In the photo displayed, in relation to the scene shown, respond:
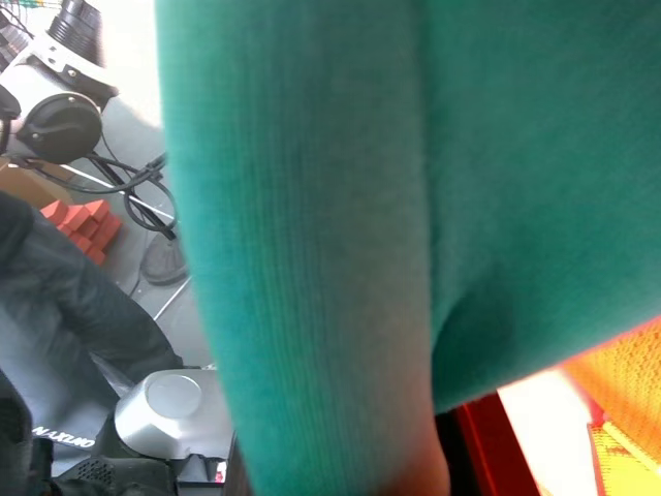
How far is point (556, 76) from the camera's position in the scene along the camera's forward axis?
0.173 ft

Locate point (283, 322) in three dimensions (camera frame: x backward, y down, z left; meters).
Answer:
(-0.050, 0.009, 0.005)

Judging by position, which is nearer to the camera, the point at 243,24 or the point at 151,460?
the point at 243,24

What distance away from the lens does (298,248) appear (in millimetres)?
48

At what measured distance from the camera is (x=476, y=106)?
53 millimetres

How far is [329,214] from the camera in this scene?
48mm

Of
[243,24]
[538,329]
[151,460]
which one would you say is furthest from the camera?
[151,460]

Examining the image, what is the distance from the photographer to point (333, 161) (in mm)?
47

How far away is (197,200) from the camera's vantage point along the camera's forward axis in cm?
4.9

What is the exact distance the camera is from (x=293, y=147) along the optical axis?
4.6 cm

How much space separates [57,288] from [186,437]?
15.94 inches

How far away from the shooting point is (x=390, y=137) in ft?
0.161

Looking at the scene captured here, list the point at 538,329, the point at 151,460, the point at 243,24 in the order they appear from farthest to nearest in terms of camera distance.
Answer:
1. the point at 151,460
2. the point at 538,329
3. the point at 243,24

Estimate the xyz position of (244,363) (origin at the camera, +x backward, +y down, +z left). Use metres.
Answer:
(-0.052, 0.015, 0.010)

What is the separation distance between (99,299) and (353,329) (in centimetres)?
76.7

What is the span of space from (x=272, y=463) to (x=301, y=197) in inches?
1.42

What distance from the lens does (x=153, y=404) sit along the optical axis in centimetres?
36.4

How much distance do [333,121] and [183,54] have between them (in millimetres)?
18

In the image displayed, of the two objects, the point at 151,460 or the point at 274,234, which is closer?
the point at 274,234

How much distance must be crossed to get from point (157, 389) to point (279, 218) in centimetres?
38.9

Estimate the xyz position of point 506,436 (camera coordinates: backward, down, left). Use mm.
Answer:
(-62, 29, -28)
